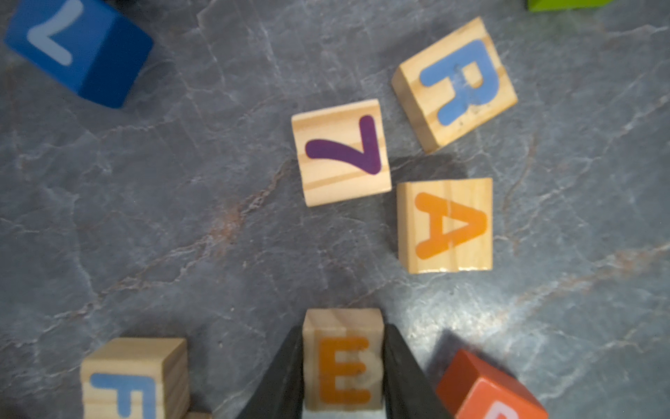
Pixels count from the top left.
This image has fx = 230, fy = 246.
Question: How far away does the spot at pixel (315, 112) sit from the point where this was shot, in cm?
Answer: Close to 7.7 centimeters.

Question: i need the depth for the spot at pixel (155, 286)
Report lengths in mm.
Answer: The camera is 95 millimeters from the spot at pixel (155, 286).

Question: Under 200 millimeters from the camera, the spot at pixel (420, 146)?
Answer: yes

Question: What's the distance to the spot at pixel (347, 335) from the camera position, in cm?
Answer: Looks like 8.4 centimeters.

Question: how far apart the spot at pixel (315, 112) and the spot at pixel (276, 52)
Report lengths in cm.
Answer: Straight line: 3.2 centimeters.

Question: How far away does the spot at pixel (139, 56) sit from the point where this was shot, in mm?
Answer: That's 87 millimeters.

